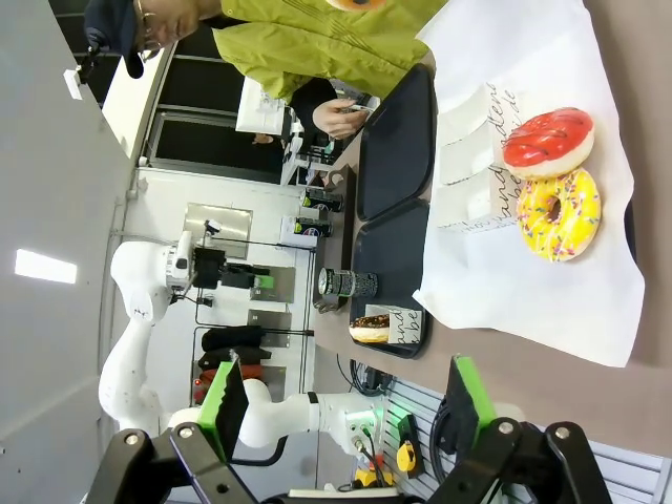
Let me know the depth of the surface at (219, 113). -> The z-distance from the camera to the surface at (219, 113) is 406.0 centimetres.
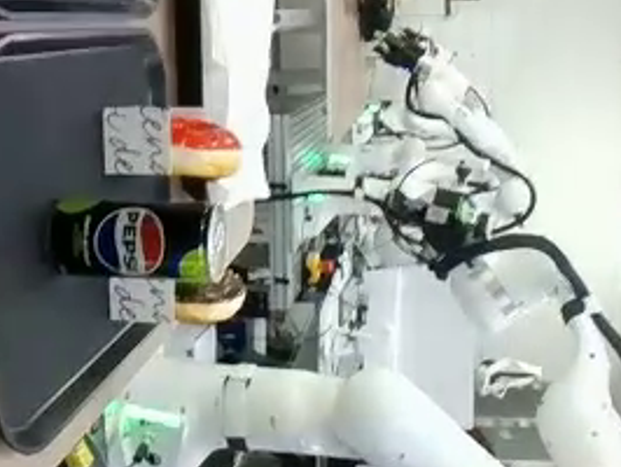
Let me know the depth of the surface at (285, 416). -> The z-distance from the camera to the surface at (285, 416) is 107.0 centimetres.
